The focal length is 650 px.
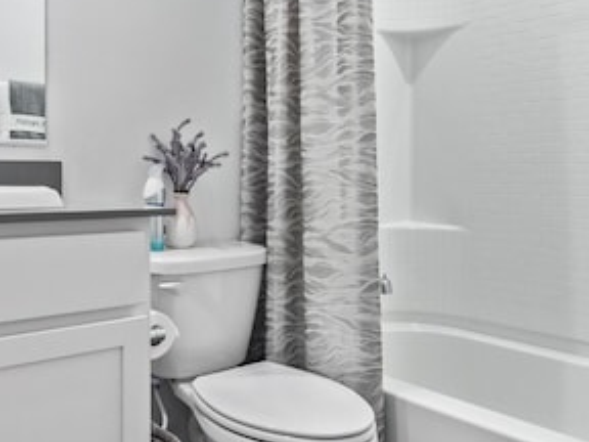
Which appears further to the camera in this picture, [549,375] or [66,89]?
[549,375]

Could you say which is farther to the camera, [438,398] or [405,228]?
[405,228]

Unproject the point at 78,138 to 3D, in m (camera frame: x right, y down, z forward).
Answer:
(-0.57, -0.22, 1.62)

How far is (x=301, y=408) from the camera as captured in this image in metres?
1.47

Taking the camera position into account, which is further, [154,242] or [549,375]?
[549,375]

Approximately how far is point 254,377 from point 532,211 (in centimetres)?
111

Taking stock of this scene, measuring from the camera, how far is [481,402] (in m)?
2.29

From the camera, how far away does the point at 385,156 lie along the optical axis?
2486mm

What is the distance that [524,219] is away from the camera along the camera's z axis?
2.25 m

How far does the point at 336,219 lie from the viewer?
1743 millimetres

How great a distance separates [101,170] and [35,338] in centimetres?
71

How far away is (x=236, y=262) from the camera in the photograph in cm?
171

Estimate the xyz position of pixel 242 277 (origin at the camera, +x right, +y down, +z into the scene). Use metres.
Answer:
(-0.15, 0.15, 1.74)

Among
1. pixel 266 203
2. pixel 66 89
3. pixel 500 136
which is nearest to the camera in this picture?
pixel 66 89

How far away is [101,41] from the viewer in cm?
165

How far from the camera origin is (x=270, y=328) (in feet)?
6.08

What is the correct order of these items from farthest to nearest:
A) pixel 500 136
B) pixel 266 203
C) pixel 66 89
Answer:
pixel 500 136 > pixel 266 203 > pixel 66 89

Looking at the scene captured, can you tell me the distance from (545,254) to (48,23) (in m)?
1.65

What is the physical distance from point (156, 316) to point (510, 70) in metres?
1.46

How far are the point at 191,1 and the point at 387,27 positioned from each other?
0.87 m

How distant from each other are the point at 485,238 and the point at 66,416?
5.37 feet

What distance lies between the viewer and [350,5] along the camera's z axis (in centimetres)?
171

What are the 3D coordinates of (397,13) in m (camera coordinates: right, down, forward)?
(0.37, -0.77, 2.43)
